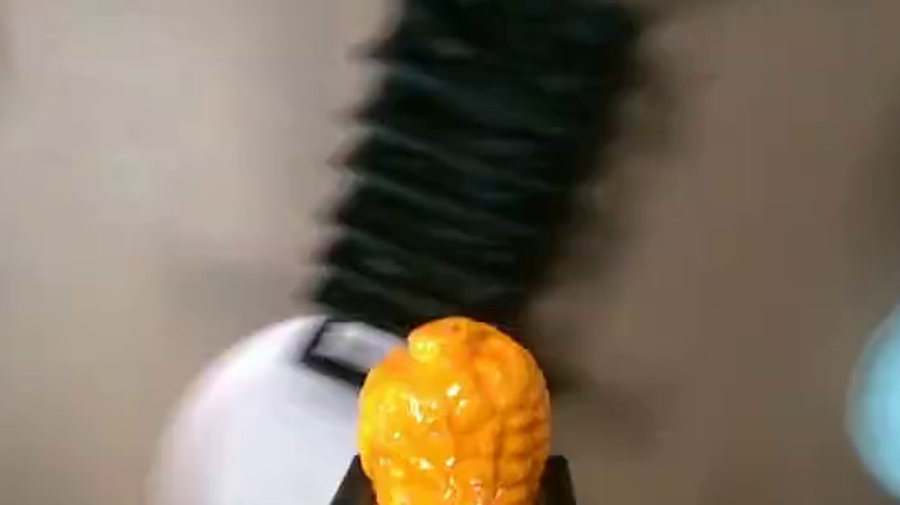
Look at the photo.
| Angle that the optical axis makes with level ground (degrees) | 64 |
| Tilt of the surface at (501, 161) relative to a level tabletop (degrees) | 1 |
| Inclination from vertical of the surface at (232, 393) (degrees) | 43 |
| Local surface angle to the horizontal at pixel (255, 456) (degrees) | 62 |
